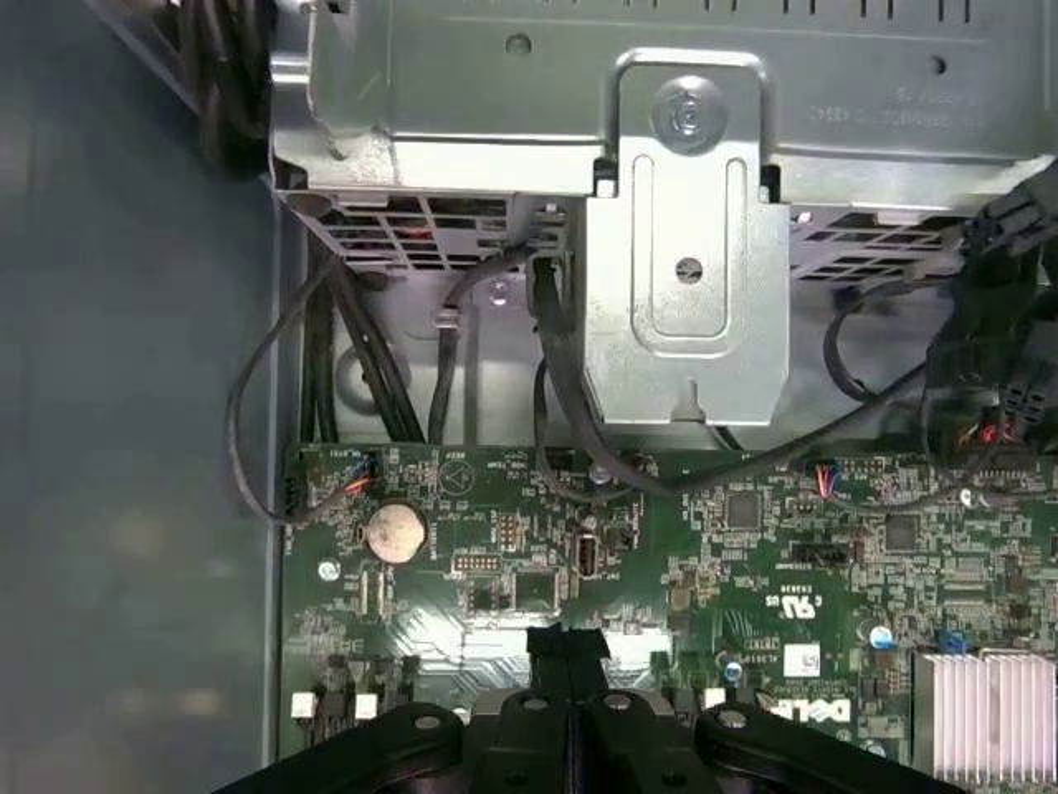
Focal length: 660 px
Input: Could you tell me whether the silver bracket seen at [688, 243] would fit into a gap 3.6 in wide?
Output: Yes.
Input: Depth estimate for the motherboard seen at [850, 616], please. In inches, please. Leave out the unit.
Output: 9.4
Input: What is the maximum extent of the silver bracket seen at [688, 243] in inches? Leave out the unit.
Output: 3.3
